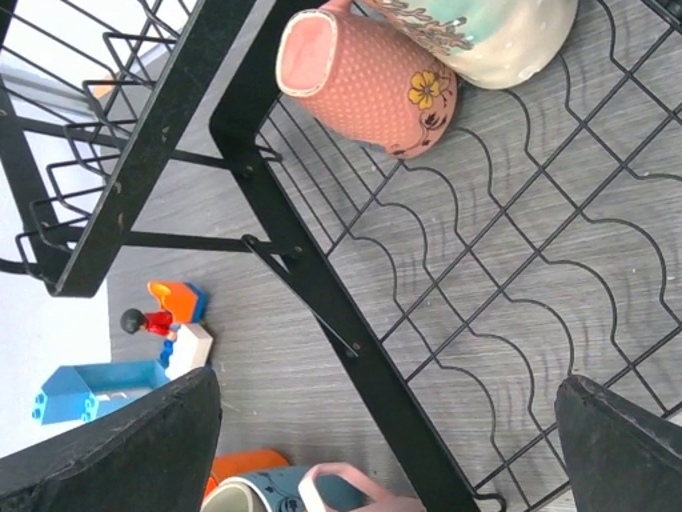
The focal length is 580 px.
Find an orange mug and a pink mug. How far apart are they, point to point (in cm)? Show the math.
Orange mug: at (229, 460), depth ≈ 50.2 cm
Pink mug: at (364, 78), depth ≈ 34.1 cm
Gap across the image ≈ 29.5 cm
Depth gap = 50.2 - 34.1 = 16.1 cm
Straight-line distance = √(gap across the image² + depth gap²) = √(29.5² + 16.1²) = 33.6 cm
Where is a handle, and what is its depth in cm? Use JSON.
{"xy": [340, 470], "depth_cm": 40.7}
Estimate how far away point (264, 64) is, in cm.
47.9
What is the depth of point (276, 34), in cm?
46.3
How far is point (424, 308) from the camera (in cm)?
44.4
